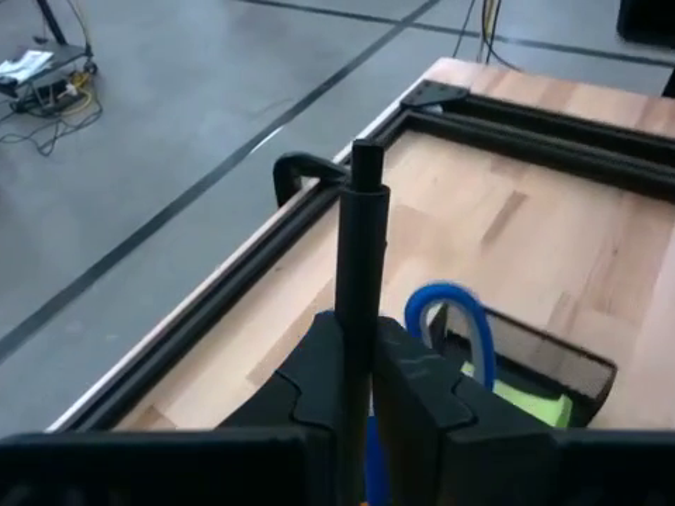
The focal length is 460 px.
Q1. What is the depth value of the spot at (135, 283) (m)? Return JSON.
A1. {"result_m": 1.478}

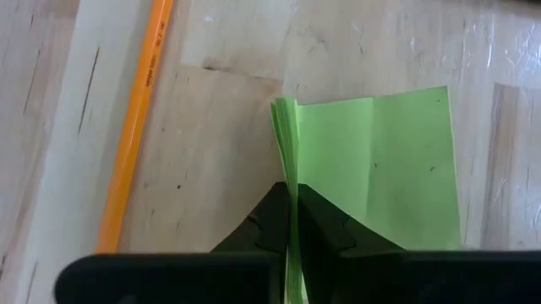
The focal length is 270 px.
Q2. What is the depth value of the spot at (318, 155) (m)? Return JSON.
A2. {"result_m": 0.110}

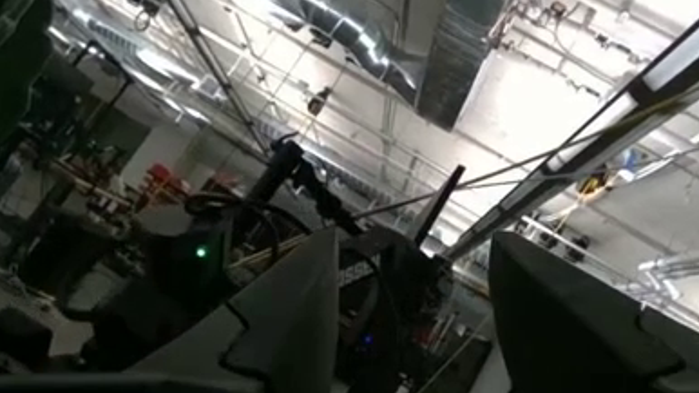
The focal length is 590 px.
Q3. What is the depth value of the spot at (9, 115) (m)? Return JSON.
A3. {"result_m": 0.281}

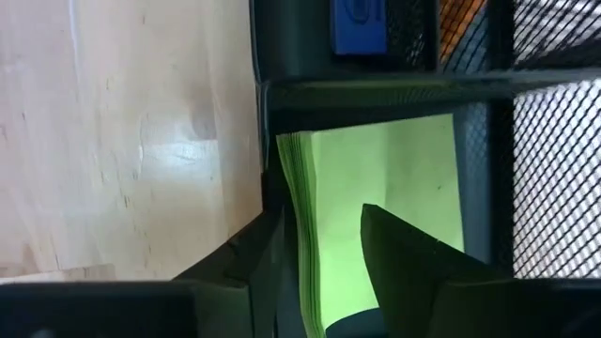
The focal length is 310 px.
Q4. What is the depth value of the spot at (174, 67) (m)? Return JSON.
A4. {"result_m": 0.116}

